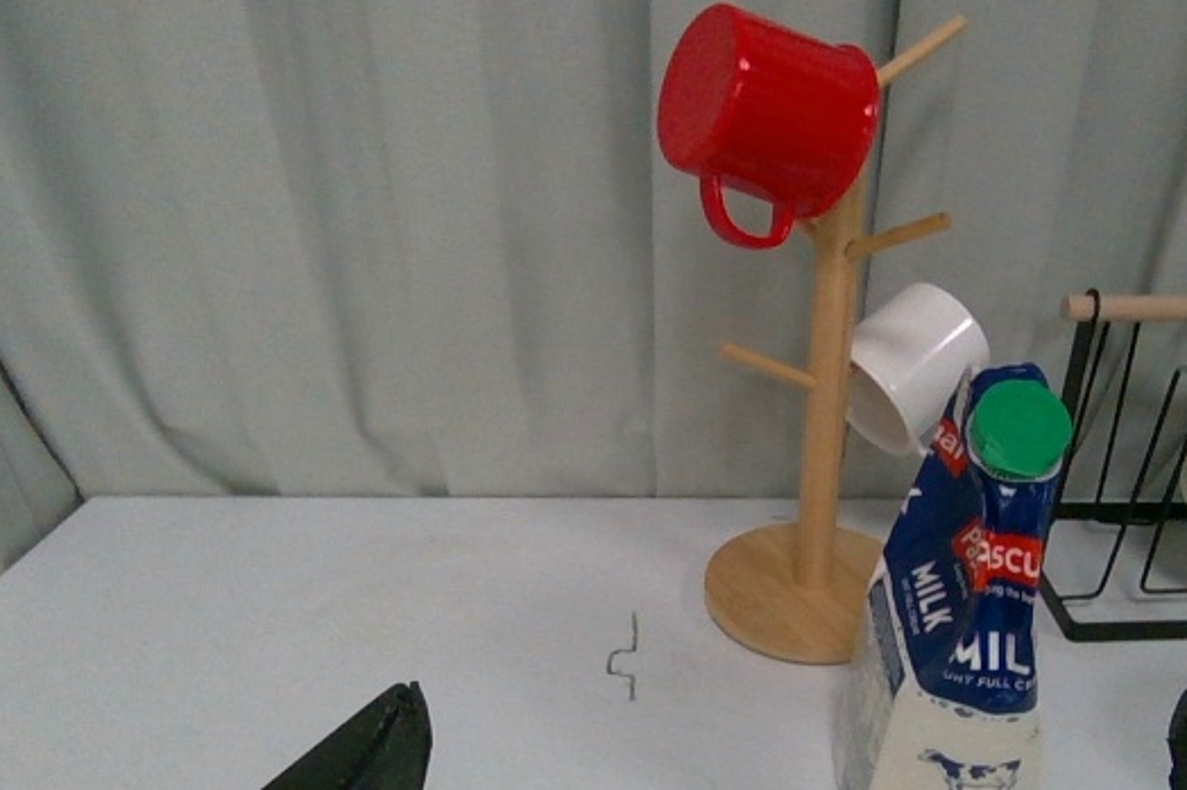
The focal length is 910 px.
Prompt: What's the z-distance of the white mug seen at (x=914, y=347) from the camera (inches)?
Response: 18.0 inches

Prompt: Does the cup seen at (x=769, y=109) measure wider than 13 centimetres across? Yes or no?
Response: no

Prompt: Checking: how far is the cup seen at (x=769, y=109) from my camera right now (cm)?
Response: 34.6 centimetres

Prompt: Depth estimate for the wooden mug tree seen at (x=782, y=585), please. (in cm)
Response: 52.5 centimetres

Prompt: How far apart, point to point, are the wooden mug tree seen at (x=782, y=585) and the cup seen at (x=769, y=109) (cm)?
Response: 26.8 centimetres

